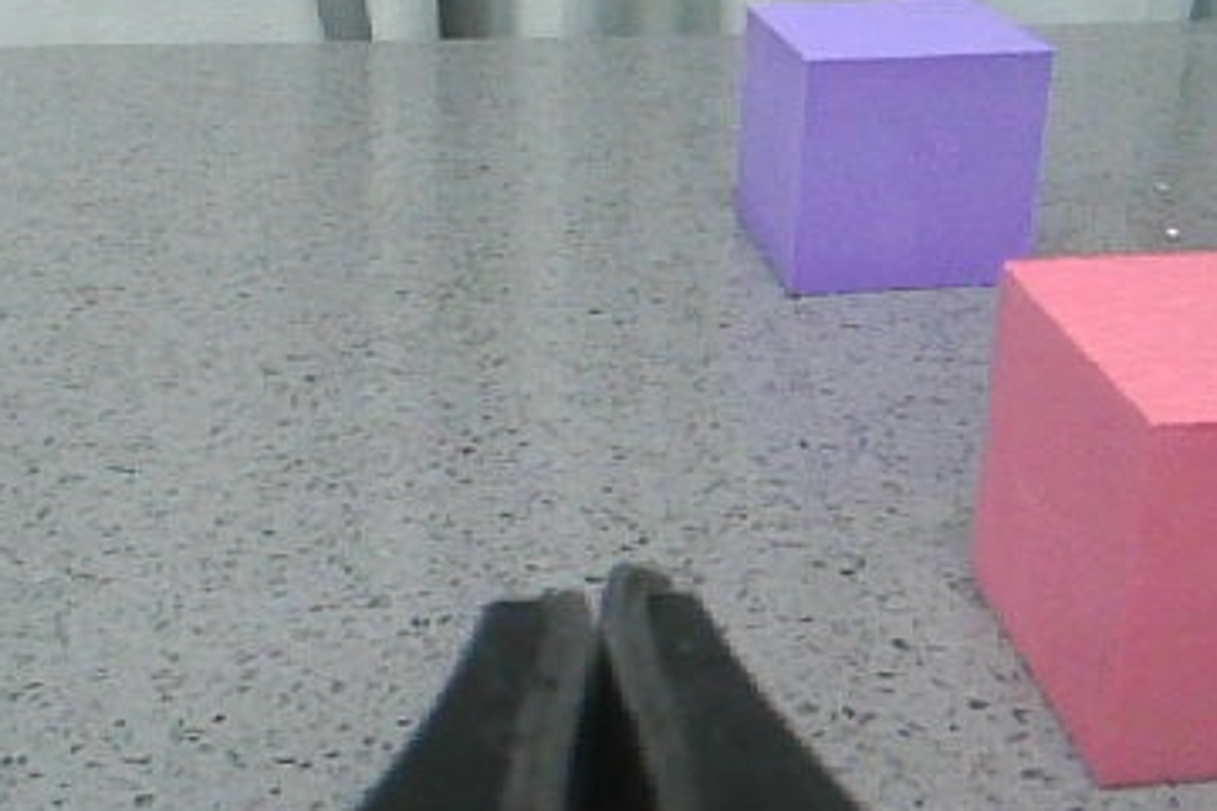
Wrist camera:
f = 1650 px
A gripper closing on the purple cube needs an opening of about 7.8cm.
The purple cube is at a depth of 39.6cm.
